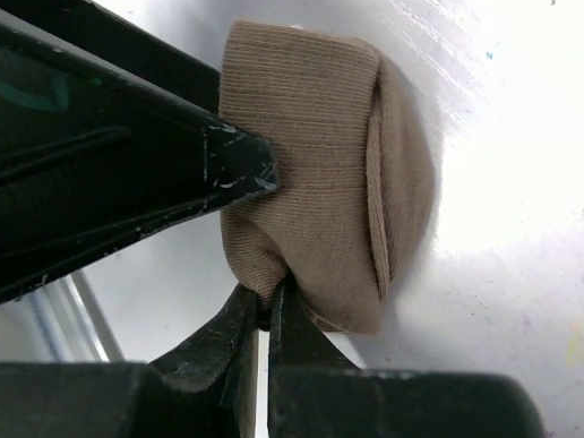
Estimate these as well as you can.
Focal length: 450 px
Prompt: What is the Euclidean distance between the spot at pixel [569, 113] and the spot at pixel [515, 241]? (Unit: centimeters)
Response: 3.4 cm

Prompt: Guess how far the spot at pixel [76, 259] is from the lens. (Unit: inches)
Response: 3.9 in

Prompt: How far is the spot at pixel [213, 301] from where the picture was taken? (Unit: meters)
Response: 0.202 m

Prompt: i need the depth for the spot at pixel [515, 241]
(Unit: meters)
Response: 0.119 m

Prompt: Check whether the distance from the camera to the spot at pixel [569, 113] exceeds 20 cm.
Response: no

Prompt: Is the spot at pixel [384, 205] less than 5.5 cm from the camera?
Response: no

